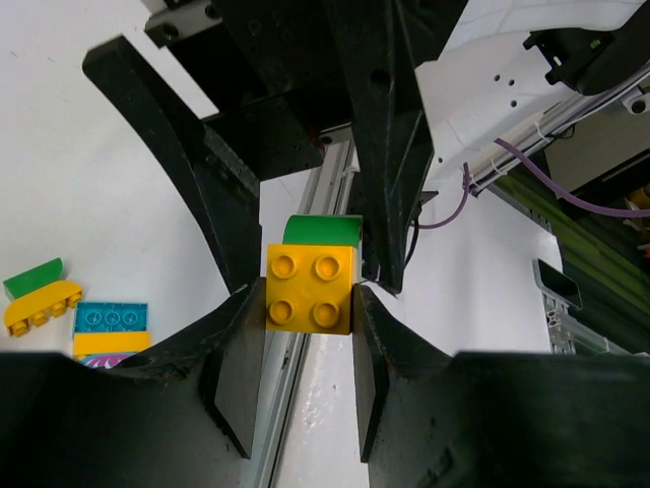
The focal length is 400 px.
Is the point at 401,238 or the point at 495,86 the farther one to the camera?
the point at 495,86

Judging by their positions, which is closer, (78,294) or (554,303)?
(78,294)

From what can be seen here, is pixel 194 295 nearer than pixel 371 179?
No

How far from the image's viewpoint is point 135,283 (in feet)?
1.41

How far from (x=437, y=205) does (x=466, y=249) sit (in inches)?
4.03

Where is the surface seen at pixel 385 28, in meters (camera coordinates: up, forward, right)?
(0.070, 0.127, 0.019)

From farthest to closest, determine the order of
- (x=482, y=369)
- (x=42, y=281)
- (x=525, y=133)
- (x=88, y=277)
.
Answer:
(x=525, y=133) > (x=88, y=277) > (x=42, y=281) > (x=482, y=369)

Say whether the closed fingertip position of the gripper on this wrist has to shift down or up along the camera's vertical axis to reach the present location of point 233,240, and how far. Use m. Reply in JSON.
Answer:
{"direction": "up", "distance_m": 0.020}

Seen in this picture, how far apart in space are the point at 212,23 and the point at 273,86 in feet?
0.11

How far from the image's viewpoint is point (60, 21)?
1.752ft

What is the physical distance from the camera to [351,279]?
0.14m

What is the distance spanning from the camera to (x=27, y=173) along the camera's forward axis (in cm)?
42.3

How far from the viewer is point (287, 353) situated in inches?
19.18

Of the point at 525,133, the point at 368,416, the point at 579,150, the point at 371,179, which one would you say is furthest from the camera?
the point at 579,150

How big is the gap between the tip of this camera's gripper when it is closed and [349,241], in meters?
0.03

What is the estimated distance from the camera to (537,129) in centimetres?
71.9

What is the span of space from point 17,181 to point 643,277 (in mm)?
4277

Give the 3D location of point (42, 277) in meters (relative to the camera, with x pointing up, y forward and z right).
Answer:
(-0.027, 0.358, -0.257)

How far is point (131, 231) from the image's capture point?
17.82 inches

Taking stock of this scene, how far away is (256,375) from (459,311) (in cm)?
61.5

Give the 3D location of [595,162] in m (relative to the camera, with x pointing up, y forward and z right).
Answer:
(0.607, 2.802, 1.922)

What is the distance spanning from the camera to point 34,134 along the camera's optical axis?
1.459ft

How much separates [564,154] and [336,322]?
11.221 feet

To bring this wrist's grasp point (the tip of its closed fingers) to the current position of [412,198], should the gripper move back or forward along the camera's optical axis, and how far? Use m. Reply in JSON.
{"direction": "forward", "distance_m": 0.035}

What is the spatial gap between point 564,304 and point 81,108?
95.3 centimetres

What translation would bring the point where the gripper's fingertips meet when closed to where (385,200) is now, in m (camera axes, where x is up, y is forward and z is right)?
(0.034, 0.001, 0.029)

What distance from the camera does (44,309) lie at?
0.35 metres
